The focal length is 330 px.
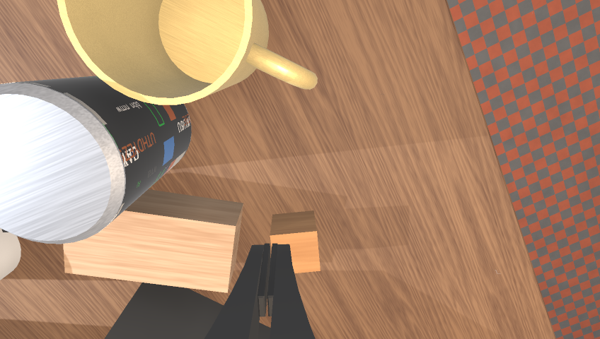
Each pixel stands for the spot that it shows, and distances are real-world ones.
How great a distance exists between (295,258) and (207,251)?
6.4 centimetres

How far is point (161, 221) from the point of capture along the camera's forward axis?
0.741 ft

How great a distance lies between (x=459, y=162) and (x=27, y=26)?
1.066 feet

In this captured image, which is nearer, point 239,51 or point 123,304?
point 239,51

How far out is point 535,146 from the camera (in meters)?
0.975

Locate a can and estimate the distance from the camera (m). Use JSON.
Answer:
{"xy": [80, 155], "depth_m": 0.137}

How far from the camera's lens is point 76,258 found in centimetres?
23.3

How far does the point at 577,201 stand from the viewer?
3.401 feet

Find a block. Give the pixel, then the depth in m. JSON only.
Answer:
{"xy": [298, 239], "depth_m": 0.238}

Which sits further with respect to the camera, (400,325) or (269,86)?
(400,325)

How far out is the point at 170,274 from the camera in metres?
0.240

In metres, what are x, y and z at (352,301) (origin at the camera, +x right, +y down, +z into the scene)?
(0.048, 0.121, 0.299)

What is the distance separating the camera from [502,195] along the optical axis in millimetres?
269

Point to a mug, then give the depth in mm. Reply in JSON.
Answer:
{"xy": [175, 46], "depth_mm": 223}

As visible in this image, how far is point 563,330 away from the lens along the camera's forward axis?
120.3 cm

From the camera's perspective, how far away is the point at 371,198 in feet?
0.875

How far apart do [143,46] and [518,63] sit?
101.3 centimetres

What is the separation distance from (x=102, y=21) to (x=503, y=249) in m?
0.332

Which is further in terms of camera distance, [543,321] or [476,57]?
[476,57]

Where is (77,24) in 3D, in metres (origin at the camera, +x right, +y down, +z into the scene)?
(-0.092, -0.060, 0.135)
